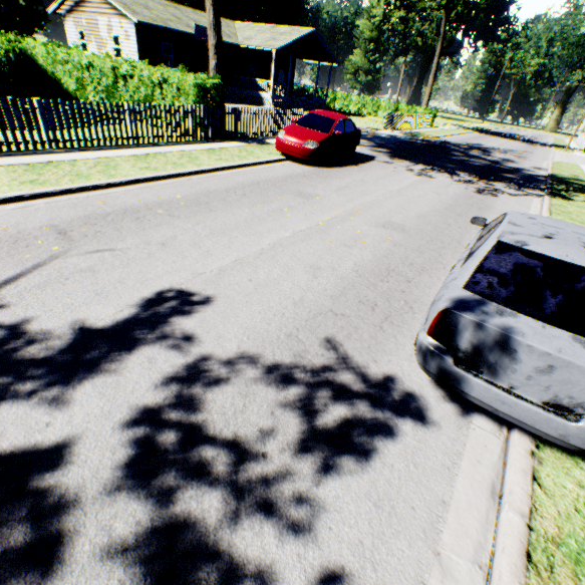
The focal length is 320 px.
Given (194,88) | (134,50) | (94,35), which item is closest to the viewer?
(194,88)

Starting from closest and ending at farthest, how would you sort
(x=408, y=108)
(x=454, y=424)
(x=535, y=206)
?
(x=454, y=424)
(x=535, y=206)
(x=408, y=108)

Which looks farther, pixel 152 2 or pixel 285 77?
pixel 285 77

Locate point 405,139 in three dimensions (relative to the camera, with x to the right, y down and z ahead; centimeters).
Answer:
(839, -1120, 2348)

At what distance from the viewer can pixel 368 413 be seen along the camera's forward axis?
322cm

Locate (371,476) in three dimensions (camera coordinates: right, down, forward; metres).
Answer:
(0.68, 1.57, 2.70)

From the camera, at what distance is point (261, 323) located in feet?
13.8

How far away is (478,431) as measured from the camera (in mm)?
3192

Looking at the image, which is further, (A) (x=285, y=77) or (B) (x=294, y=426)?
(A) (x=285, y=77)

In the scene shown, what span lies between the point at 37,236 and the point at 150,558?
5.32m

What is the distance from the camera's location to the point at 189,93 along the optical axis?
41.5 ft

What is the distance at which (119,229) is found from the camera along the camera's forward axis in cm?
595

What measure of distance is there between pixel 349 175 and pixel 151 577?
473 inches

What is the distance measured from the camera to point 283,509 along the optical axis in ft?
7.94

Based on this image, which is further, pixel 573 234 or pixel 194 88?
pixel 194 88

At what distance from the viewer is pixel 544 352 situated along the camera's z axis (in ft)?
8.42

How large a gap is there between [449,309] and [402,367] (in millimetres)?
1147

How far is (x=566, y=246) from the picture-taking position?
3.30m

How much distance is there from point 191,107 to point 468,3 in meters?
38.8

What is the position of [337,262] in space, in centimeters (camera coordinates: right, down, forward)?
(85, -55, 590)

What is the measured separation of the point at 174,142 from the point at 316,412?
12.1 meters

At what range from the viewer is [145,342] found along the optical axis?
145 inches

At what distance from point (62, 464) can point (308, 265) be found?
4171 millimetres
